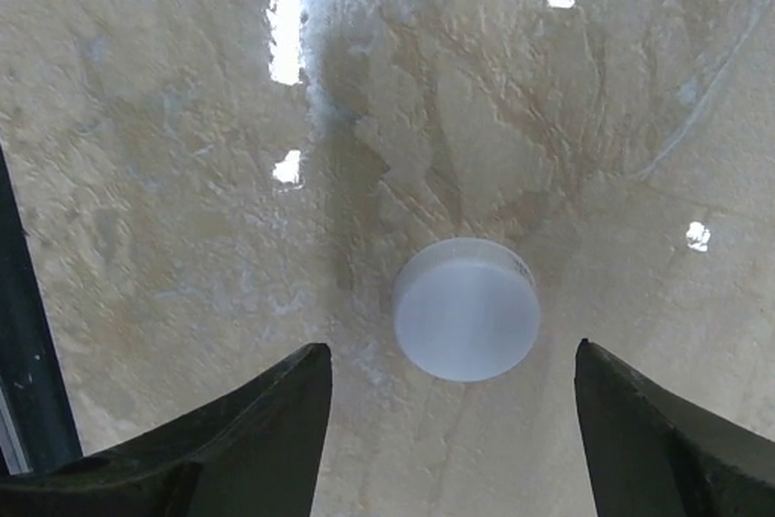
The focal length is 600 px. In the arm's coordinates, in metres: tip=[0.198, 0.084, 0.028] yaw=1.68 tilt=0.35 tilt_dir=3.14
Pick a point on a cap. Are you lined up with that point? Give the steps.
Cap: pixel (466, 309)
Spot straight below the gripper: (449, 329)
Offset right in the image ≈ 0.005 m
Offset up in the image ≈ 0.007 m
Image right, in the arm's axes = (cos(yaw), sin(yaw)) = (cos(1.68), sin(1.68)) = (-0.109, 0.994)
Image up, in the arm's axes = (-sin(yaw), cos(yaw)) = (-0.994, -0.109)
Move = offset right * image right + offset up * image up = 0.005 * (-0.109, 0.994) + 0.007 * (-0.994, -0.109) = (-0.008, 0.004) m
Target = tip + move = (0.198, 0.084) + (-0.008, 0.004) = (0.190, 0.088) m
Distance to move = sqrt((-0.008)^2 + 0.004^2) = 0.009 m
Lined up (within 0.02 m)? 0.009 < 0.02, so yes
